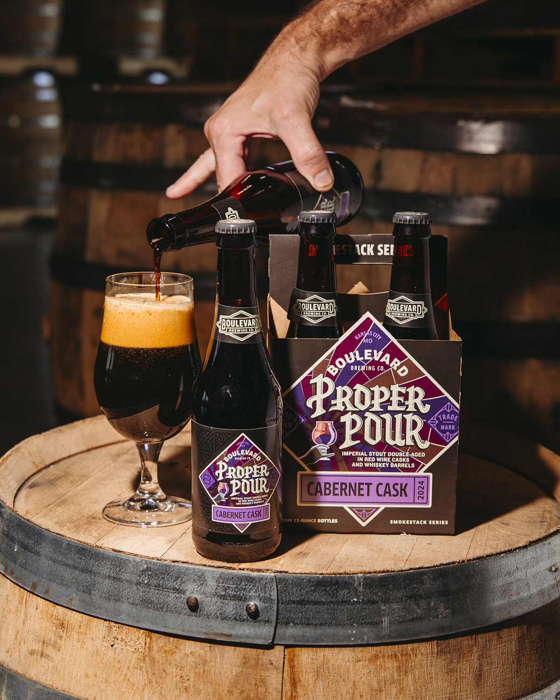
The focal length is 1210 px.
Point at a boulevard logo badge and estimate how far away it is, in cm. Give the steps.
Location: (239, 325)
Edges: (215, 324), (260, 325)
Size in the image = √((260 - 215)² + (325 - 324)²) = 45 px
Actual size ≈ 3.0 cm
Distance = focal length × actual size / size in the image = 1210 × 3.0 / 45 = 80.7 cm
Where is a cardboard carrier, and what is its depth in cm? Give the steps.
Location: (367, 406)
Edges: (344, 236), (383, 532)
Size in the image = √((383 - 344)² + (532 - 236)²) = 299 px
Actual size ≈ 21.1 cm
Distance = focal length × actual size / size in the image = 1210 × 21.1 / 299 = 85.4 cm
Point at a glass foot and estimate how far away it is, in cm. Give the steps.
Location: (148, 512)
Edges: (103, 513), (191, 510)
Size in the image = √((191 - 103)² + (513 - 510)²) = 88 px
Actual size ≈ 6.6 cm
Distance = focal length × actual size / size in the image = 1210 × 6.6 / 88 = 90.8 cm
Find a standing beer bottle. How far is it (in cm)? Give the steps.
Location: (236, 418)
Edges: (236, 219), (236, 561)
Size in the image = 561 - 219 = 342 px
Actual size ≈ 23.0 cm
Distance = focal length × actual size / size in the image = 1210 × 23.0 / 342 = 81.4 cm
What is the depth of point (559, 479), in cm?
97.6
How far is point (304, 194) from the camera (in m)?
1.033
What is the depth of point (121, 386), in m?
0.873
